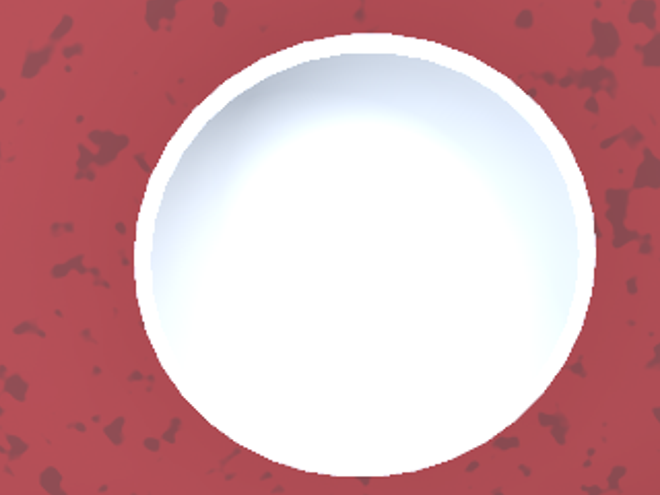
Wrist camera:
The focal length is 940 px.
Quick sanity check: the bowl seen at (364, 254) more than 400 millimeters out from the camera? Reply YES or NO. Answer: NO
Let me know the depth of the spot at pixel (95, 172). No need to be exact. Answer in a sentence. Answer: Measured from the camera, the spot at pixel (95, 172) is 197 millimeters away.
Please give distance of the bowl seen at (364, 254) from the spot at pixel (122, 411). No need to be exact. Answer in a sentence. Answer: The real-world distance between the bowl seen at (364, 254) and the spot at pixel (122, 411) is approximately 66 millimeters.
